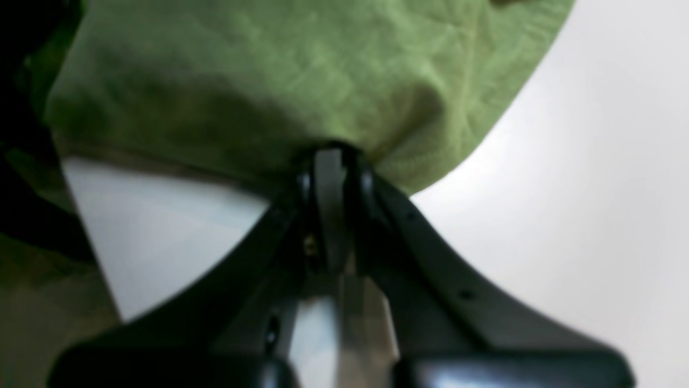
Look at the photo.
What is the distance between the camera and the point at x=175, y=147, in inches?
Looks like 5.1 in.
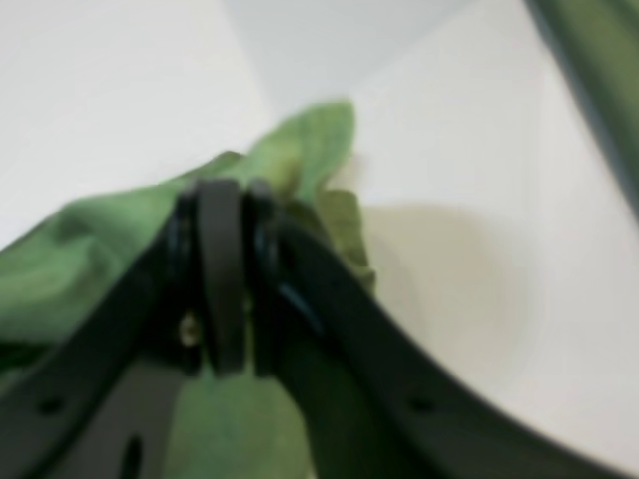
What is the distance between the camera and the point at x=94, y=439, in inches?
Looks like 2.1 in.
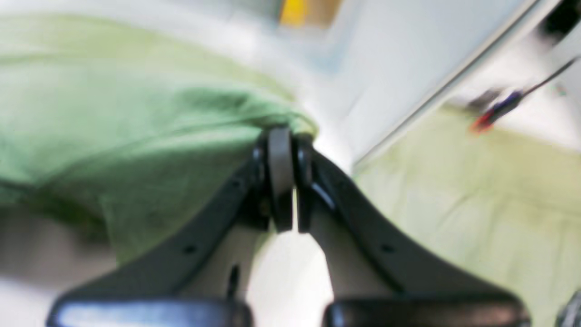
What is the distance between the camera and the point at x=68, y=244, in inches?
Looks like 9.8 in.
